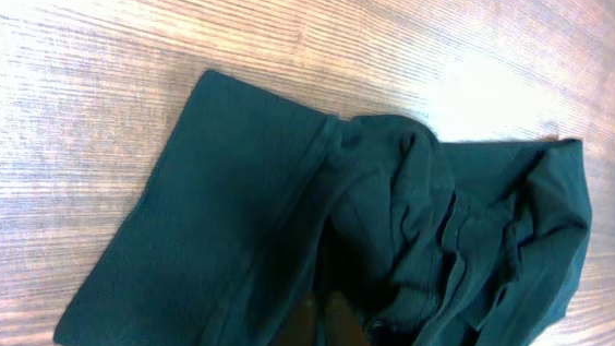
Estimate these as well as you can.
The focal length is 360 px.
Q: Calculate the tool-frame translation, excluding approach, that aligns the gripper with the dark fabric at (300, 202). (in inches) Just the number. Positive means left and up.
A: [0.5, -0.8]
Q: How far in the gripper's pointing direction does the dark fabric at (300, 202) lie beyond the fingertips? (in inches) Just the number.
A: 3.7
